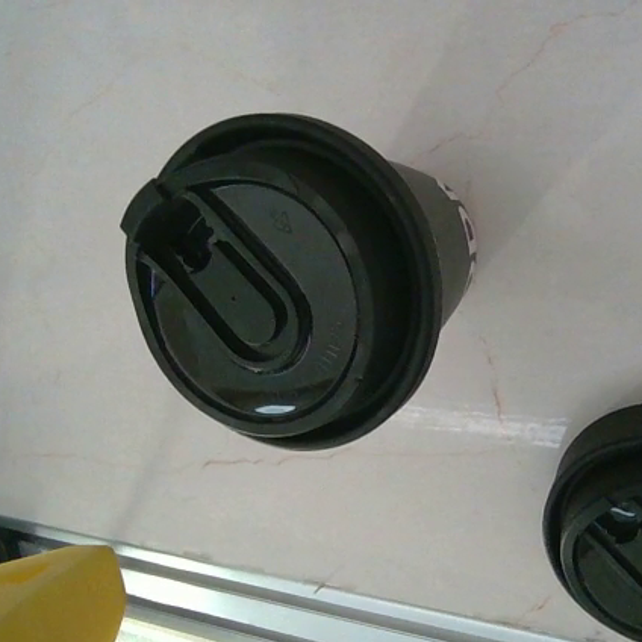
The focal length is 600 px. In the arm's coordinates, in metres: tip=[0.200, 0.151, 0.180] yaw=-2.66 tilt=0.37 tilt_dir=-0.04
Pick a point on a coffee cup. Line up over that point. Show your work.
Coffee cup: at (282, 279)
Where the gripper would land: (543, 335)
Gap right in the image ≈ -0.049 m
Gap up in the image ≈ 0.038 m
Image right, in the arm's axes = (cos(yaw), sin(yaw)) = (cos(-2.66), sin(-2.66)) = (-0.886, -0.463)
Image up, in the arm's axes = (-sin(yaw), cos(yaw)) = (0.463, -0.886)
Move = gap right × image right + gap up × image up = -0.049 × (-0.886, -0.463) + 0.038 × (0.463, -0.886) = (0.061, -0.011) m
Target = tip + move = (0.200, 0.151) + (0.061, -0.011) = (0.261, 0.140) m
Length of the move = √(0.061² + (-0.011)²) = 0.062 m
Lined up before the move (within 0.02 m)? 0.062 ≥ 0.02, so no
